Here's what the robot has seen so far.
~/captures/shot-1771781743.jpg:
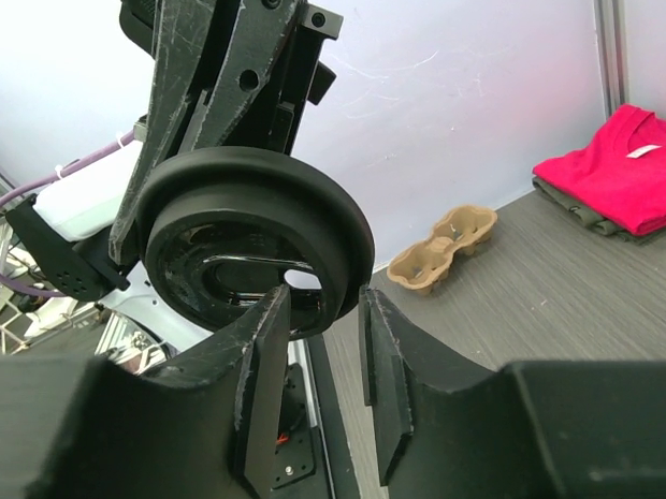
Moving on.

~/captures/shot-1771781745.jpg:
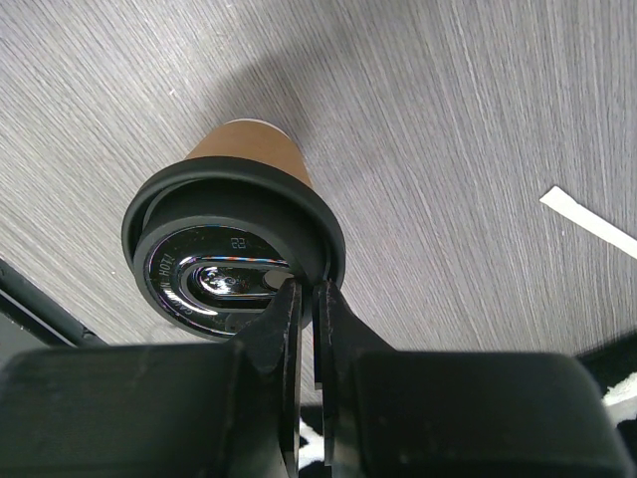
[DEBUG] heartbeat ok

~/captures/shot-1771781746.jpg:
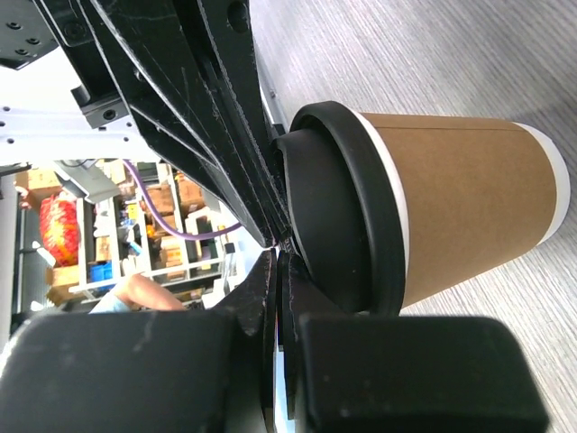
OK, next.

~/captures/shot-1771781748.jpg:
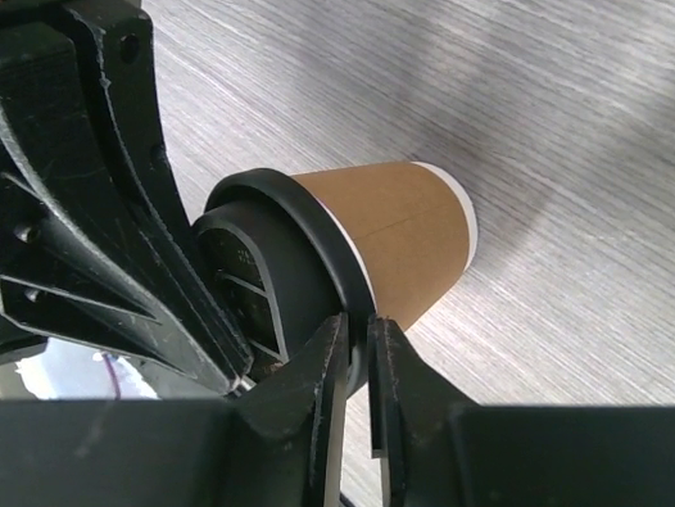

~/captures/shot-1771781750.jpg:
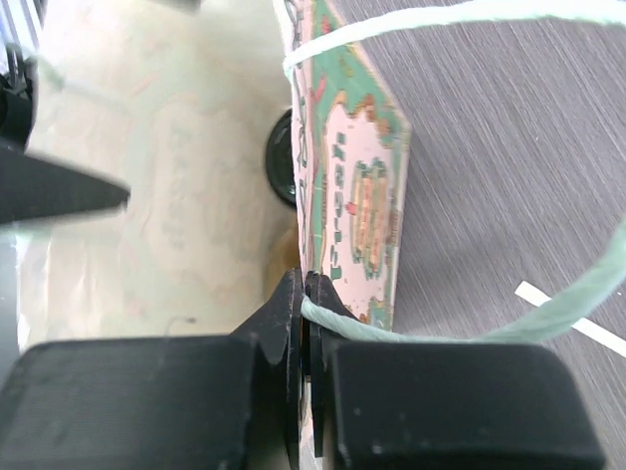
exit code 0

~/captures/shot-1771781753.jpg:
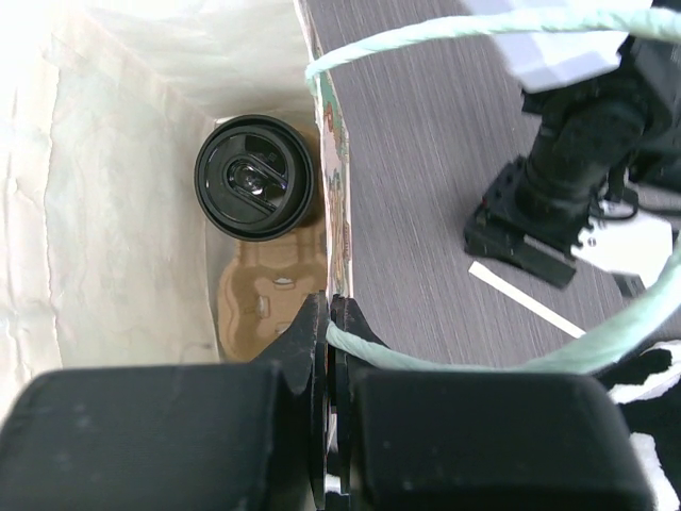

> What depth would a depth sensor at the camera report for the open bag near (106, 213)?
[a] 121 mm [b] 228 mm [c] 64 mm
[b] 228 mm
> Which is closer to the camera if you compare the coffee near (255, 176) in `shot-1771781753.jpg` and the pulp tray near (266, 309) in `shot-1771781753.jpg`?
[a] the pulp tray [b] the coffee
[b] the coffee
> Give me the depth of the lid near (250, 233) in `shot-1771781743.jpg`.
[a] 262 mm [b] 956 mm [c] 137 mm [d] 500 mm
[c] 137 mm
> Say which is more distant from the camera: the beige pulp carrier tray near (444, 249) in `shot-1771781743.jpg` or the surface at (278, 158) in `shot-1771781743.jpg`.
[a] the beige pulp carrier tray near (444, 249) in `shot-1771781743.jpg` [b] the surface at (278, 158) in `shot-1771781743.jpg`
[a] the beige pulp carrier tray near (444, 249) in `shot-1771781743.jpg`
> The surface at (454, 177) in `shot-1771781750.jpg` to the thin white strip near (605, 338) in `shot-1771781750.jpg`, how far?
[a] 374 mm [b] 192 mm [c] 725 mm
[b] 192 mm
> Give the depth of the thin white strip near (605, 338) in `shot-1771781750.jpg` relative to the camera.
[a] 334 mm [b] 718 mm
[a] 334 mm
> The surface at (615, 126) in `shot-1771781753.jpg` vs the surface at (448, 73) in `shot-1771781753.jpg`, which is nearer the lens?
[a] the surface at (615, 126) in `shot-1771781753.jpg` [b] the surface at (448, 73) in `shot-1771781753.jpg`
[a] the surface at (615, 126) in `shot-1771781753.jpg`
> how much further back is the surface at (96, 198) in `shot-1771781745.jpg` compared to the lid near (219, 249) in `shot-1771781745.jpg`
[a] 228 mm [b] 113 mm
[b] 113 mm
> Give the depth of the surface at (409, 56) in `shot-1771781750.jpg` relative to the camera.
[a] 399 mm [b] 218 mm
[a] 399 mm
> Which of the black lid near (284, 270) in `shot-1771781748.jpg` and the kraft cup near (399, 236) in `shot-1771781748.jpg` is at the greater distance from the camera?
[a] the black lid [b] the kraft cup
[b] the kraft cup
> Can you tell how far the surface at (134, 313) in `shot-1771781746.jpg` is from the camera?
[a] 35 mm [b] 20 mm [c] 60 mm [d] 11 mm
[a] 35 mm
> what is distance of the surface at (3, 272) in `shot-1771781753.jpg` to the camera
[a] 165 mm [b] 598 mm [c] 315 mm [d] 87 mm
[a] 165 mm
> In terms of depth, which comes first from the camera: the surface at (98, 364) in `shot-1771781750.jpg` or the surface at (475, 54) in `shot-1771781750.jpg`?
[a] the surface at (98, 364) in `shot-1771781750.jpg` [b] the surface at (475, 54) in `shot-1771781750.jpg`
[a] the surface at (98, 364) in `shot-1771781750.jpg`
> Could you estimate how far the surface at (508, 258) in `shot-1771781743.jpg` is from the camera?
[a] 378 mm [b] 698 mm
[b] 698 mm
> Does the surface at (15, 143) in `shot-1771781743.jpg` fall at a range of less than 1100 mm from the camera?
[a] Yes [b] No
[a] Yes
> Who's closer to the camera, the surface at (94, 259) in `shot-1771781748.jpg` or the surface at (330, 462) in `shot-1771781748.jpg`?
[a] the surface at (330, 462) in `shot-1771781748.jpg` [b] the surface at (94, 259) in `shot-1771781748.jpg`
[a] the surface at (330, 462) in `shot-1771781748.jpg`
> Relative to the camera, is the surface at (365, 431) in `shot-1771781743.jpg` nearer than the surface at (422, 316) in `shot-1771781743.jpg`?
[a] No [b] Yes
[b] Yes
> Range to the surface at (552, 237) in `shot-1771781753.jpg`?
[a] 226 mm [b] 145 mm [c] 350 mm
[c] 350 mm
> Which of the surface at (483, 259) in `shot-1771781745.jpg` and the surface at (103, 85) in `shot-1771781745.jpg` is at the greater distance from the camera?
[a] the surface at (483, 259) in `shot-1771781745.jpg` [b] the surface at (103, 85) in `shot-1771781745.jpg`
[a] the surface at (483, 259) in `shot-1771781745.jpg`
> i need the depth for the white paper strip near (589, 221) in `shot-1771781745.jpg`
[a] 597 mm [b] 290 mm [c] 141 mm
[b] 290 mm
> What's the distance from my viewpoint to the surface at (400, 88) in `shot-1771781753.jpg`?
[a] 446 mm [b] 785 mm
[a] 446 mm
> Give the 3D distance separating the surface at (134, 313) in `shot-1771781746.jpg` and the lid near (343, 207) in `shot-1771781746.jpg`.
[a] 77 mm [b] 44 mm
[a] 77 mm
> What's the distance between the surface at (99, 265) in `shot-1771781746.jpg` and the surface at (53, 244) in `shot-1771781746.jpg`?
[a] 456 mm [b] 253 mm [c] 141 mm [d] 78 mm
[a] 456 mm
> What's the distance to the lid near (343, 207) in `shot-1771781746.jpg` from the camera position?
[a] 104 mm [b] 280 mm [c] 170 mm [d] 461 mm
[a] 104 mm
